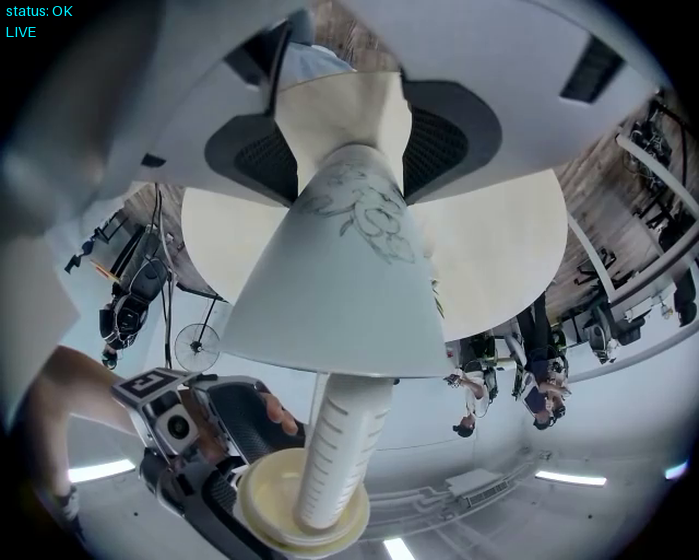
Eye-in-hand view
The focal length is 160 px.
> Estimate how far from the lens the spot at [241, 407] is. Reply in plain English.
The distance between the lens and the spot at [241, 407] is 4.0 inches.
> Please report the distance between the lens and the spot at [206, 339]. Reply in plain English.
The z-distance from the camera to the spot at [206, 339] is 80.5 inches.
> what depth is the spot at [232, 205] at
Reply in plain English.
The spot at [232, 205] sits 7.1 inches from the camera.
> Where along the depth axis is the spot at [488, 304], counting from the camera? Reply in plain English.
The scene depth at the spot at [488, 304] is 13.9 inches.
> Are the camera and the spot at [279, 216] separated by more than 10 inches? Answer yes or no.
No.
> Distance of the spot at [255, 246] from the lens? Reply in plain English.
From the lens, the spot at [255, 246] is about 10.0 inches away.
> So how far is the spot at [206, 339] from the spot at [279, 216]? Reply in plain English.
Going straight from the spot at [206, 339] to the spot at [279, 216] covers 118.6 inches.
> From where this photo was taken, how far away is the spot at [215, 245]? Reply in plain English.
From where the picture was taken, the spot at [215, 245] is about 10.0 inches away.
